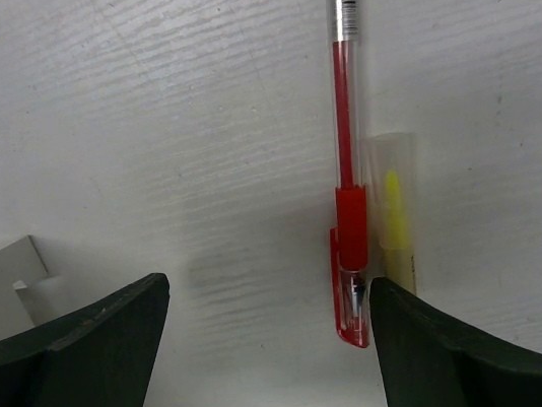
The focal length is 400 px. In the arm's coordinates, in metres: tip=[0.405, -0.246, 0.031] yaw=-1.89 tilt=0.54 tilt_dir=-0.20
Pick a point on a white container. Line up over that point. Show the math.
White container: at (1, 281)
Where the gripper would land: (269, 273)
Error right in the image ~ -0.102 m
Error up in the image ~ 0.000 m
Image right, in the arm's axes = (cos(yaw), sin(yaw)) = (cos(-1.89), sin(-1.89)) = (-0.314, -0.949)
Image up, in the arm's axes = (-sin(yaw), cos(yaw)) = (0.949, -0.314)
Move = error right * image right + error up * image up = -0.102 * (-0.314, -0.949) + 0.000 * (0.949, -0.314) = (0.032, 0.097) m
New position = tip + move = (0.405, -0.246) + (0.032, 0.097) = (0.437, -0.149) m
Distance to move = sqrt(0.032**2 + 0.097**2) = 0.102 m
Lined up to begin with (within 0.02 m)? 0.102 >= 0.02, so no
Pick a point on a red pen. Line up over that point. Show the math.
Red pen: at (347, 190)
Where the gripper would land: (269, 273)
Error right in the image ~ 0.028 m
Error up in the image ~ 0.036 m
Image right, in the arm's axes = (cos(yaw), sin(yaw)) = (cos(-1.89), sin(-1.89)) = (-0.314, -0.949)
Image up, in the arm's axes = (-sin(yaw), cos(yaw)) = (0.949, -0.314)
Move = error right * image right + error up * image up = 0.028 * (-0.314, -0.949) + 0.036 * (0.949, -0.314) = (0.025, -0.038) m
New position = tip + move = (0.405, -0.246) + (0.025, -0.038) = (0.430, -0.284) m
Distance to move = sqrt(0.025**2 + (-0.038)**2) = 0.045 m
Lined up to begin with (within 0.02 m)? 0.045 >= 0.02, so no
